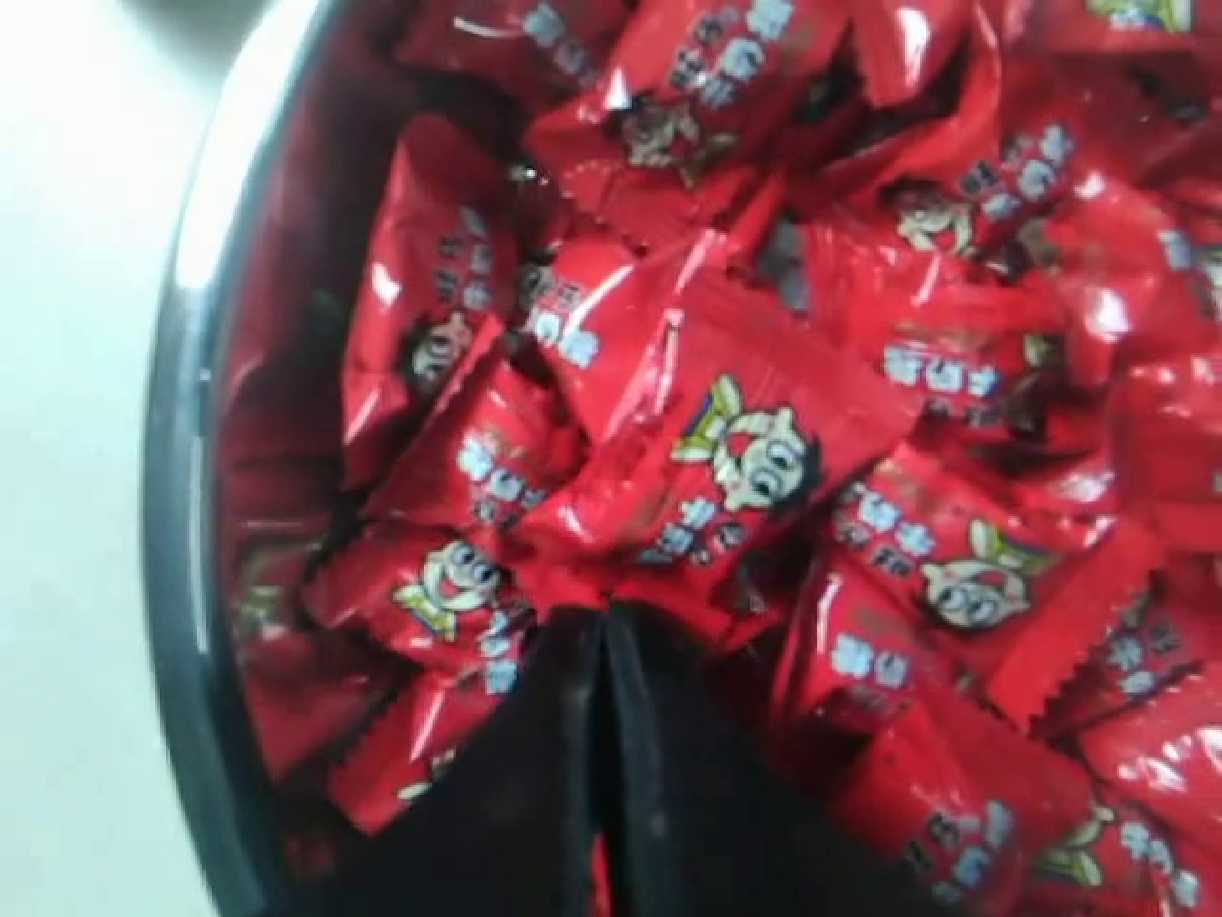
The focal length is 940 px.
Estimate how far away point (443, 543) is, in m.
0.13
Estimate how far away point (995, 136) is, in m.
0.11
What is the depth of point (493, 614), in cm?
12.4
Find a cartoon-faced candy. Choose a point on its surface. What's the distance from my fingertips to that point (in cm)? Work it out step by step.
Where the fingertips would meet: pixel (603, 668), depth ≈ 12.0 cm
Cartoon-faced candy: pixel (766, 463), depth ≈ 10.7 cm
Ahead = object depth - fingertip depth = 10.7 - 12.0 = -1.3 cm
Right of the fingertips ≈ 1.9 cm
Down from the fingertips ≈ -2.7 cm
Total distance = √(ahead² + right² + down²) = √((-1.3)² + 1.9² + (-2.7)²) = 3.5 cm
